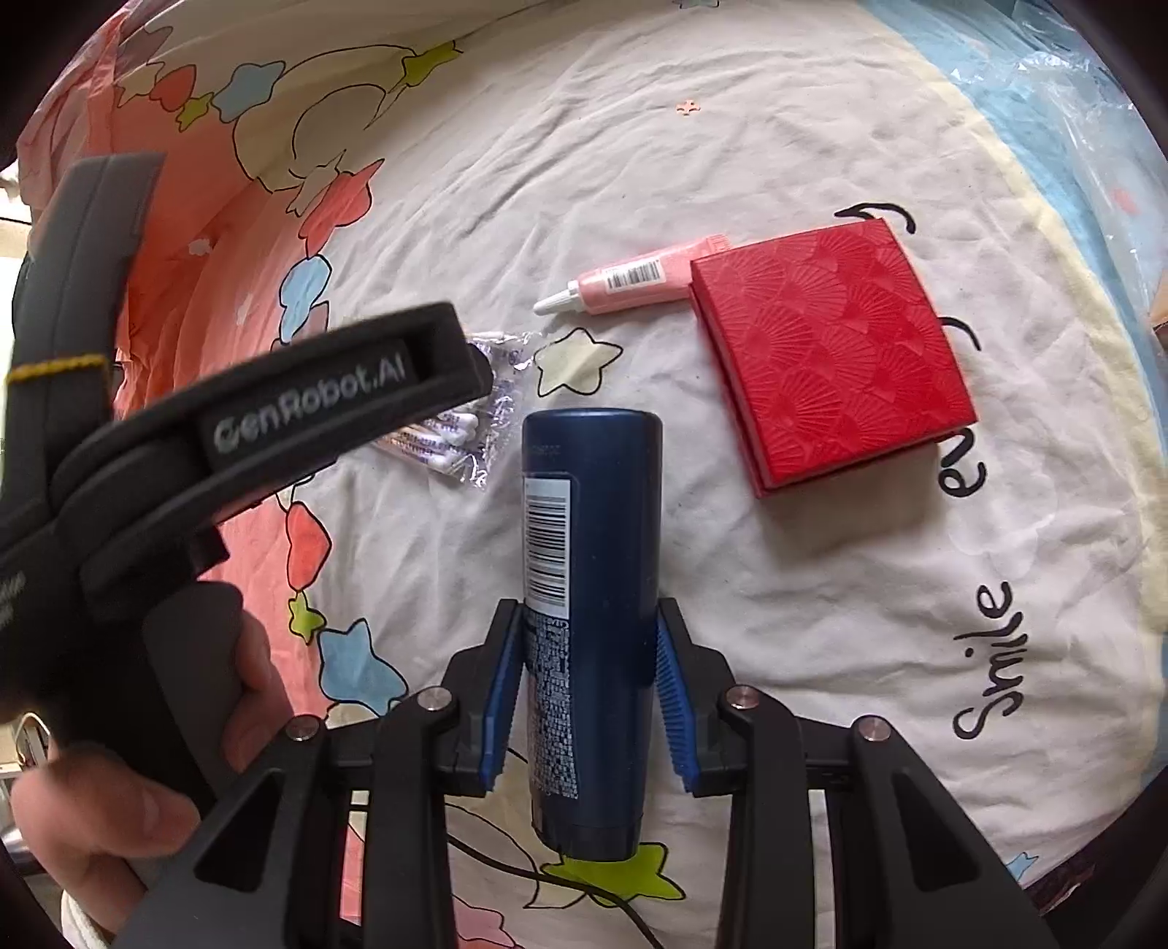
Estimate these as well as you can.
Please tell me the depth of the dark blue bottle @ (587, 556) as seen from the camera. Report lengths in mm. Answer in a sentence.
The distance from the camera to the dark blue bottle @ (587, 556) is 96 mm.
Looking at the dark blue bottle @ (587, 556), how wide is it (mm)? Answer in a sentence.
The true width of the dark blue bottle @ (587, 556) is 33 mm.
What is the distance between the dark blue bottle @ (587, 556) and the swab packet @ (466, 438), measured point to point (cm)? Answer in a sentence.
The real-world distance between the dark blue bottle @ (587, 556) and the swab packet @ (466, 438) is approximately 8.7 cm.
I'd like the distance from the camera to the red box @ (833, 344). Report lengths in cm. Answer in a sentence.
The red box @ (833, 344) lies at roughly 10.0 cm from the camera.
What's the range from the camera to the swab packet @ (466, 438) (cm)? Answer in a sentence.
The distance from the camera to the swab packet @ (466, 438) is 16.2 cm.
